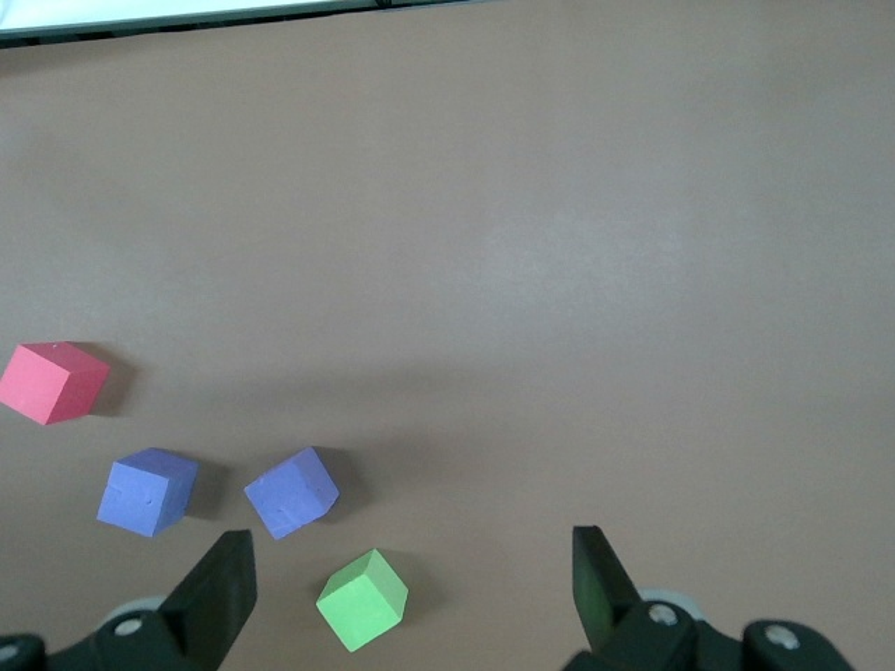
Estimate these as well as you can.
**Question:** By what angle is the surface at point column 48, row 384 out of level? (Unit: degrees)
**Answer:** 2°

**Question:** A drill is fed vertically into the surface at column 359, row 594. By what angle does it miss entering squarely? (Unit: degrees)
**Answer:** 2°

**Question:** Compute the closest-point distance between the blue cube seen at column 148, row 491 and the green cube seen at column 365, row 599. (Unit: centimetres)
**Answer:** 16.7 centimetres

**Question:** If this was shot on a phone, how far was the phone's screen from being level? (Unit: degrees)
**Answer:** 4°

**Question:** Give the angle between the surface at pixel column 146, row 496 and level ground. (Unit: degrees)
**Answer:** 1°

